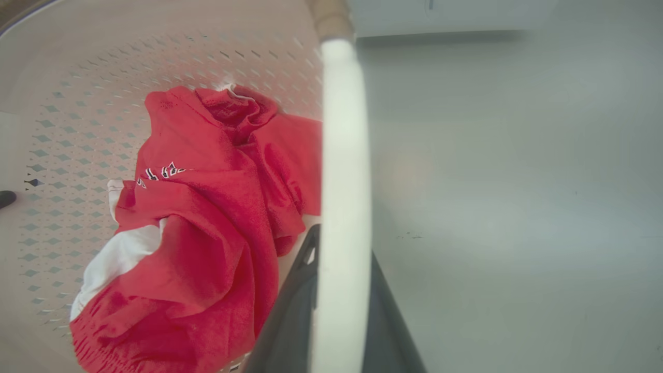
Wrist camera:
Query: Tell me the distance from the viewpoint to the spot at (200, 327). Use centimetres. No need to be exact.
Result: 14 centimetres
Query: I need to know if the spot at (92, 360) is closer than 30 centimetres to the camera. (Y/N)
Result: Y
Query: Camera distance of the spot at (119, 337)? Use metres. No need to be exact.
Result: 0.12 metres
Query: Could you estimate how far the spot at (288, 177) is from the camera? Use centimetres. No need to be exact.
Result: 18 centimetres
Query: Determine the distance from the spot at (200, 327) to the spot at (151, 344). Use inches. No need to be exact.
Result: 1 inch
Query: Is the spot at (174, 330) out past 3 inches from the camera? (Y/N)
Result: Y
